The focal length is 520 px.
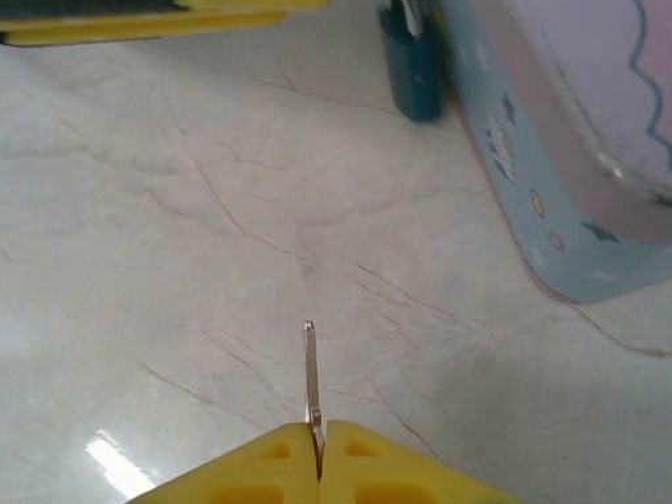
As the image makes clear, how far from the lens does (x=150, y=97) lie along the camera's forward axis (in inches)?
7.13

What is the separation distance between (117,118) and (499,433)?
15.9cm

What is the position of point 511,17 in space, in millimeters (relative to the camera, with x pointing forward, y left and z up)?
(77, -26, 34)

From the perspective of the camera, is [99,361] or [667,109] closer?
[667,109]

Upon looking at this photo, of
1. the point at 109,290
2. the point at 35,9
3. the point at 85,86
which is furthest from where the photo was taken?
the point at 85,86

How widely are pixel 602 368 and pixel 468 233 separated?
46 millimetres

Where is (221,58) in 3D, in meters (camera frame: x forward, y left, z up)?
(0.179, 0.040, 0.067)

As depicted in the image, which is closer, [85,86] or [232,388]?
[232,388]

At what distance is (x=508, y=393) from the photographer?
0.427 feet

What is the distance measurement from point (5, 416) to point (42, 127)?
0.10 meters

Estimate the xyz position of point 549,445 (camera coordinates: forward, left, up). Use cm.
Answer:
(12.5, -5.1, -4.6)

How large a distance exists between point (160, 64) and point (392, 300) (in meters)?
0.12

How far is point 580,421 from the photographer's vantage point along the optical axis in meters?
0.12

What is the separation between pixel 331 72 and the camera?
16.8 cm

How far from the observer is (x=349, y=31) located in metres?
0.17

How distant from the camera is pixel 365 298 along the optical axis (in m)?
0.14

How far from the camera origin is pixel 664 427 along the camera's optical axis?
0.398ft

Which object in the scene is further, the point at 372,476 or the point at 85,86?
the point at 85,86

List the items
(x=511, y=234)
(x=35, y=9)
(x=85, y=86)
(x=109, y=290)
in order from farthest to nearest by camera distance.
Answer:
(x=85, y=86) > (x=109, y=290) > (x=511, y=234) > (x=35, y=9)

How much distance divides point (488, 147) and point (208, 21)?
0.240ft

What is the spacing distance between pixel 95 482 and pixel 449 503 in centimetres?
12.0

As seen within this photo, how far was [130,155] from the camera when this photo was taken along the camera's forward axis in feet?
0.58

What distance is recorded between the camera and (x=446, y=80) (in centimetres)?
15.7
